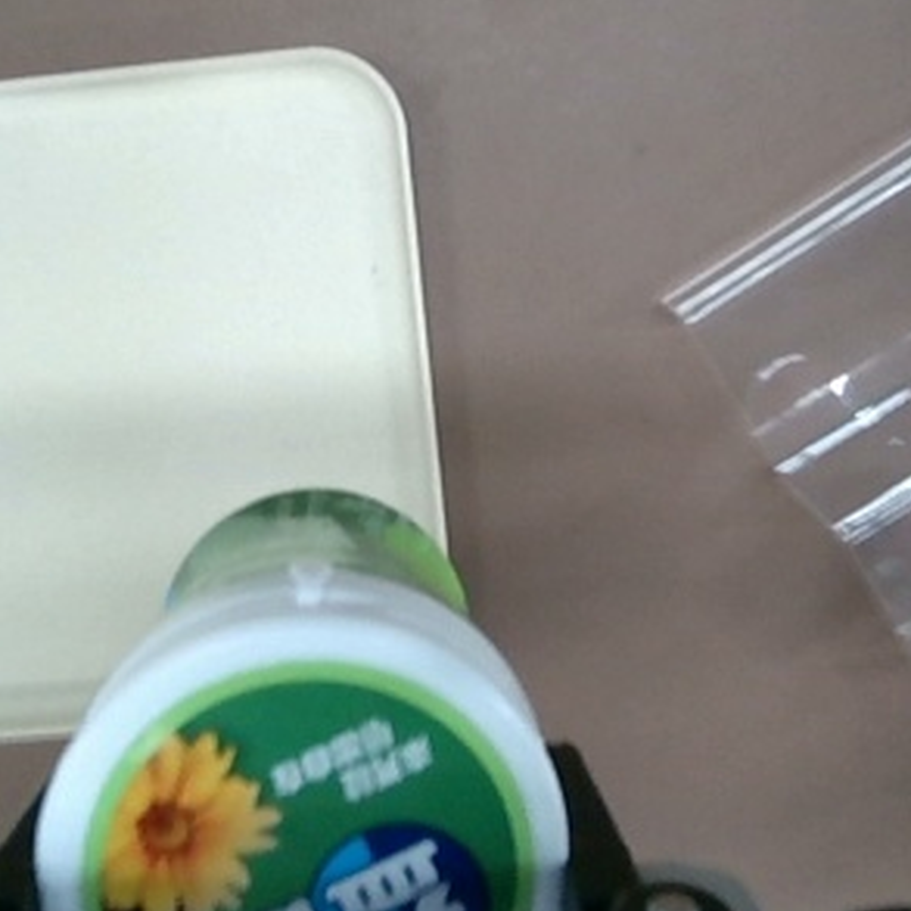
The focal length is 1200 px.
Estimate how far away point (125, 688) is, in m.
0.120
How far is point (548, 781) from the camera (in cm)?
12.3
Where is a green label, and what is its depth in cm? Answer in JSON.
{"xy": [309, 900], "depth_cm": 12.2}
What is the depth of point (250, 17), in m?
0.458
